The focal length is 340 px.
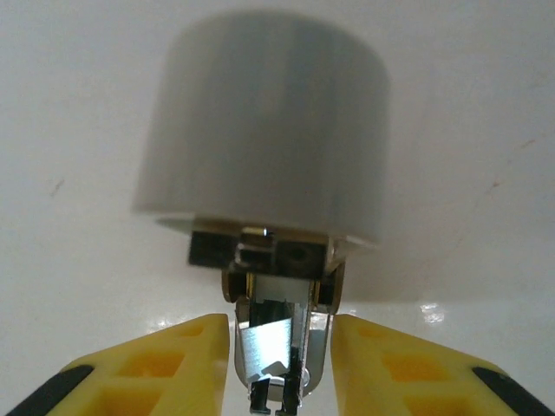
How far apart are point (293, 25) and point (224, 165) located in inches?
1.50

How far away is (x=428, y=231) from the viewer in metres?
0.094

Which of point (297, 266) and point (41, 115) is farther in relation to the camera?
point (41, 115)

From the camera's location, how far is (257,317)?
0.086 metres

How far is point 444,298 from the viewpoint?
0.099 m

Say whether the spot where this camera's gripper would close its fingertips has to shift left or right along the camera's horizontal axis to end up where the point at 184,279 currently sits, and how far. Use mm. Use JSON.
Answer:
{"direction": "left", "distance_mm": 30}

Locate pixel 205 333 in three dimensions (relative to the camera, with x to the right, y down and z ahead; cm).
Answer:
(-1.6, 2.9, 7.8)

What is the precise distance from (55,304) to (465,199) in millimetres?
133

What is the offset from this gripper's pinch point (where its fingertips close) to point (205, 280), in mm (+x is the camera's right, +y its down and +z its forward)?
(-23, -11, 12)

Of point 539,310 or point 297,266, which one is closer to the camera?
point 297,266

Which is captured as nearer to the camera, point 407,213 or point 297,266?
point 297,266

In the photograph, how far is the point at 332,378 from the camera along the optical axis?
0.367 ft

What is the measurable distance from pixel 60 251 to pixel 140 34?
2.83 inches

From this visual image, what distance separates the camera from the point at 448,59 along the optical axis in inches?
3.18

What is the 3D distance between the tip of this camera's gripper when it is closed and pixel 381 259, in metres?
0.035

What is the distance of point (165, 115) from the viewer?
0.092m

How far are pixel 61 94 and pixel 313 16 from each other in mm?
71

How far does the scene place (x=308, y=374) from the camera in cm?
9.1

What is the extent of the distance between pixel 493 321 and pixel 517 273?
0.016 metres

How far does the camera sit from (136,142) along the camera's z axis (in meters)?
0.095

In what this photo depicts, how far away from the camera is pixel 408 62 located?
3.23 inches

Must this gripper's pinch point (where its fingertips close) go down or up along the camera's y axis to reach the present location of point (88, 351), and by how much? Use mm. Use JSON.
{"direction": "down", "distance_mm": 18}

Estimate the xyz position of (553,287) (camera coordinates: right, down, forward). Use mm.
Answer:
(78, 22, 94)

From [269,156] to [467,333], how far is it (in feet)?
0.267

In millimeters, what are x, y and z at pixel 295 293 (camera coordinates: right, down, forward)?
(5, 21, 85)
